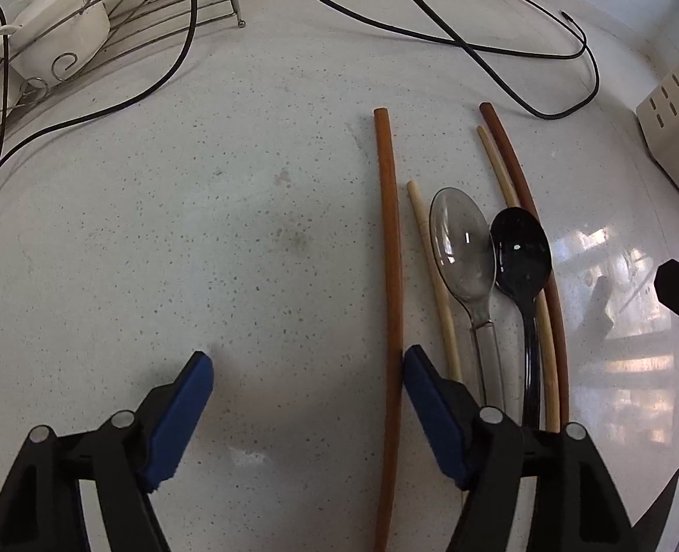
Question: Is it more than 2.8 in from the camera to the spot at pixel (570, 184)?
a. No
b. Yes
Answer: b. Yes

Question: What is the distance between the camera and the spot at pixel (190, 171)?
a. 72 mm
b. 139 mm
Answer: b. 139 mm

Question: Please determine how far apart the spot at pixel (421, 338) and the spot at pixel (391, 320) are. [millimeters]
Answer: 16 mm.

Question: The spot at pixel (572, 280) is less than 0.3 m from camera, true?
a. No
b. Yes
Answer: b. Yes

